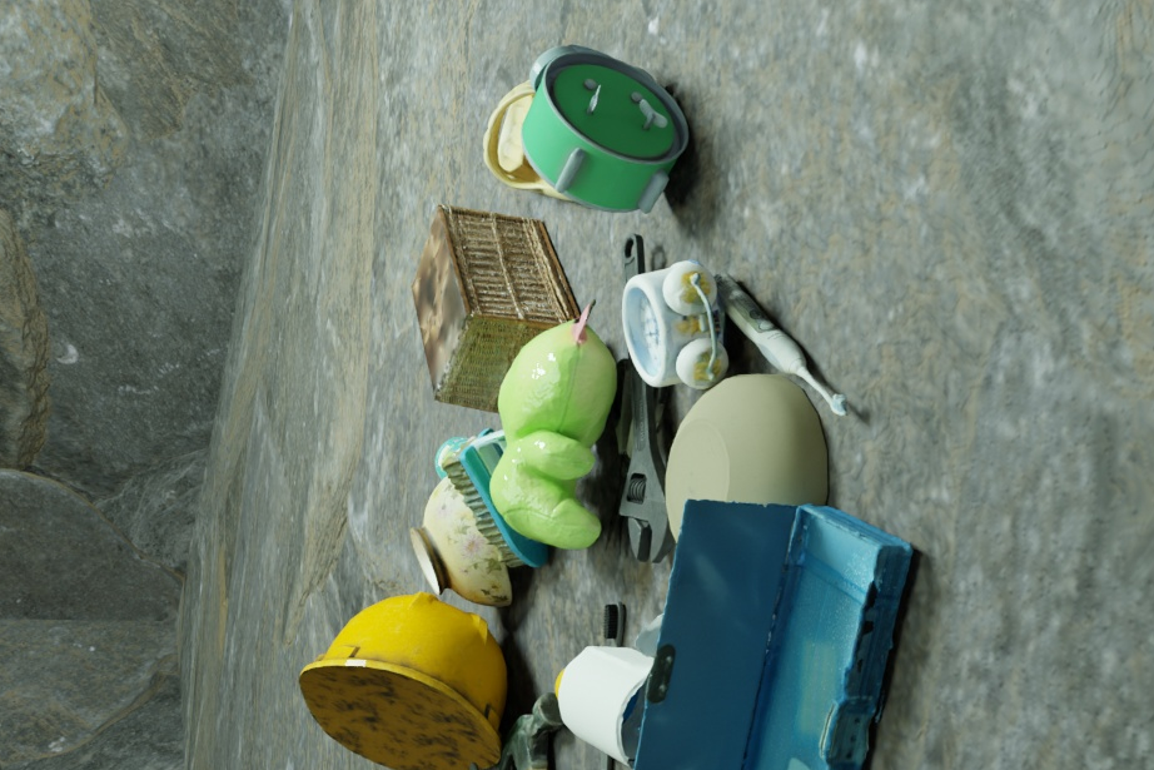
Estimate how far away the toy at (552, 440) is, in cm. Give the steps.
Opposite edges: (588, 303), (563, 549)
Real span across the line of sight ≈ 20.4 cm
Apparent span = √((588 - 563)² + (549 - 303)²) = 247 px
Focal length ≈ 1150 px
Depth = focal length · real span / apparent span = 1150 · 20.4 / 247 = 95.0 cm
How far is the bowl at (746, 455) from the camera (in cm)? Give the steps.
Opposite edges: (668, 457), (829, 455)
Real span across the line of sight ≈ 10.7 cm
Apparent span = √((829 - 668)² + (457 - 455)²) = 161 px
Depth = focal length · real span / apparent span = 1150 · 10.7 / 161 = 76.4 cm
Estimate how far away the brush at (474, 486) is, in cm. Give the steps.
Opposite edges: (463, 437), (517, 567)
Real span across the line of sight ≈ 12.9 cm
Apparent span = √((517 - 463)² + (567 - 437)²) = 141 px
Depth = focal length · real span / apparent span = 1150 · 12.9 / 141 = 105.2 cm
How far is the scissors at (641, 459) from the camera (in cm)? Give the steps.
Opposite edges: (628, 360), (640, 561)
Real span across the line of sight ≈ 16.6 cm
Apparent span = √((640 - 628)² + (561 - 360)²) = 201 px
Depth = focal length · real span / apparent span = 1150 · 16.6 / 201 = 95.0 cm
